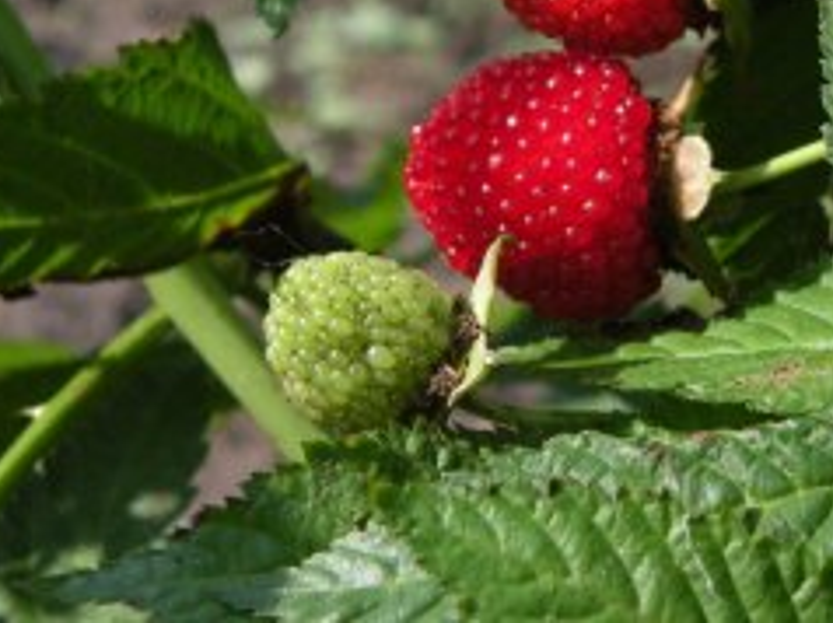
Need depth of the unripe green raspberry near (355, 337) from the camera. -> about 28.1 cm
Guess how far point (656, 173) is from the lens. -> about 29.2 cm
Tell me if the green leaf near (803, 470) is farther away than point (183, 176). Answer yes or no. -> no
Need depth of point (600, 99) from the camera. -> about 29.2 cm
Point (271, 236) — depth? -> about 31.3 cm
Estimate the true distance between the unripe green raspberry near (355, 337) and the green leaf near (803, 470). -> about 4.6 cm
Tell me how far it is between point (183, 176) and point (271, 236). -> about 0.9 cm
